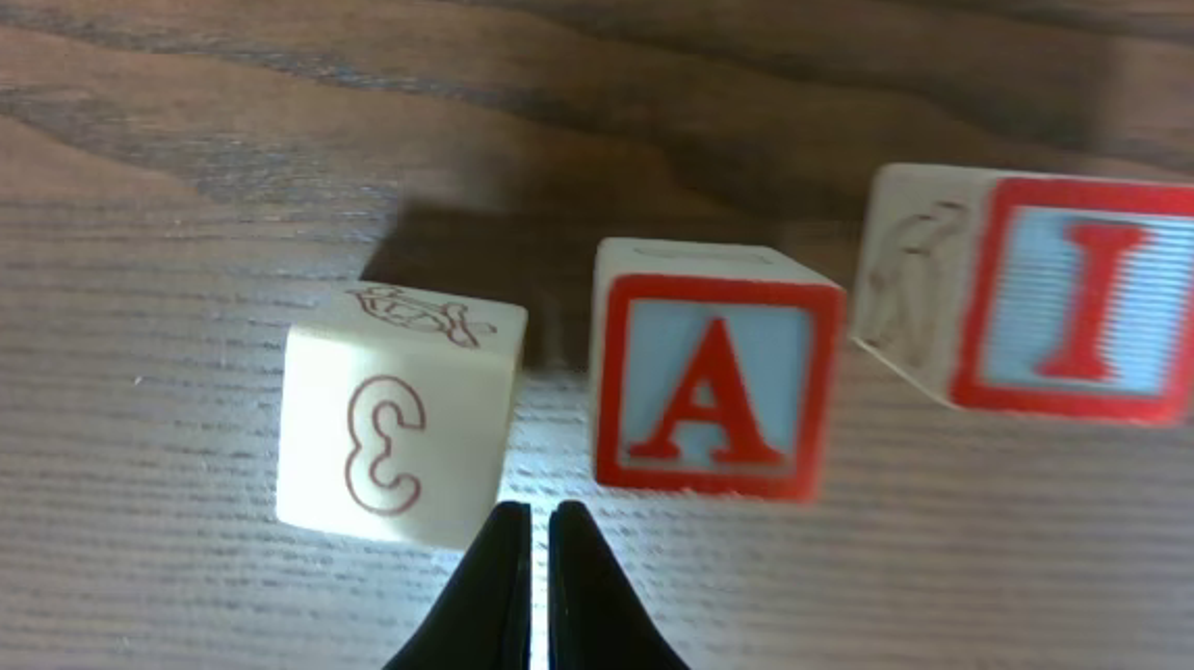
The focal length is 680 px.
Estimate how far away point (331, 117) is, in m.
0.11
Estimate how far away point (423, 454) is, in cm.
9.0
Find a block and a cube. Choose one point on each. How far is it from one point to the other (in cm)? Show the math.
Block: pixel (402, 354), depth ≈ 8.7 cm
Cube: pixel (1022, 294), depth ≈ 8.2 cm
Gap in the image plane ≈ 7.7 cm
Depth gap = 8.7 − 8.2 = 0.5 cm
Distance = √(gap in the image plane² + depth gap²) = √(7.7² + 0.5²) = 7.7 cm
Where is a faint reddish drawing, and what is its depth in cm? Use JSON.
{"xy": [390, 304], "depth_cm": 10.2}
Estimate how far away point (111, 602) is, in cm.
13.4
